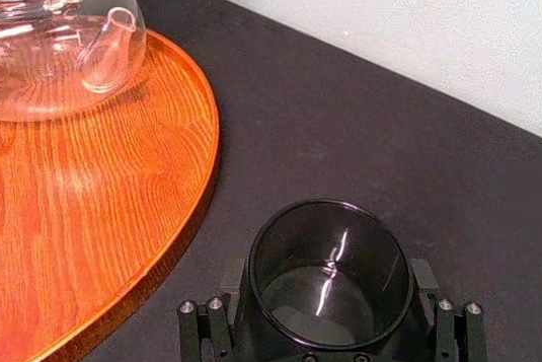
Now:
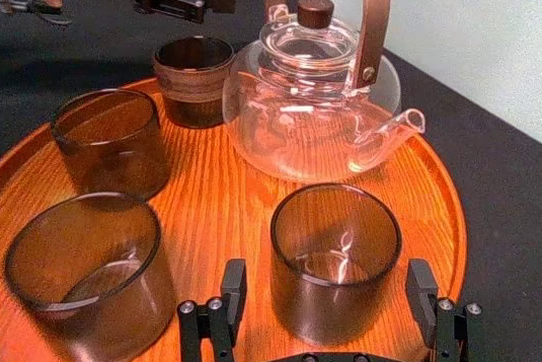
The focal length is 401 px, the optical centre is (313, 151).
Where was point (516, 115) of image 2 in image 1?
[281, 11]
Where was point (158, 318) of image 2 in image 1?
out of view
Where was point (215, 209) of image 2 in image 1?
out of view
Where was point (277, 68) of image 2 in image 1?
out of view
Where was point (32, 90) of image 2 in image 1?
out of view
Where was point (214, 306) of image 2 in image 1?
on the gripper
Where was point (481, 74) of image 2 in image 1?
out of view
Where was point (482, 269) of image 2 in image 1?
[244, 156]
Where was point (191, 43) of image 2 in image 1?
out of view
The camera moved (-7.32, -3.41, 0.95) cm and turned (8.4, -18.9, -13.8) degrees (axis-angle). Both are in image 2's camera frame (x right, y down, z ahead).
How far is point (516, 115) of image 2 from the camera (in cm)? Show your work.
Match in image 1: (281, 11)
Lens distortion: small
With the camera's turn undone = (281, 11) rotated by (-8.4, 18.9, 13.8) degrees = (441, 82)
Shift in x = 441 - 516 = -75 px
Pixels from centre = 441 - 313 = 128 px
Depth = (focal length × move right - pixels from centre × move ahead) / shift = (401 × (-7.32) - 128 × 0.95) / (-75) = (-2935.32 - 121.6) / (-75) = -3056.92 / (-75) = 40.8 cm
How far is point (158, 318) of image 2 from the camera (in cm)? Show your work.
Match in image 1: out of view, so can't triangulate
Estimated depth ≈ 20.5 cm
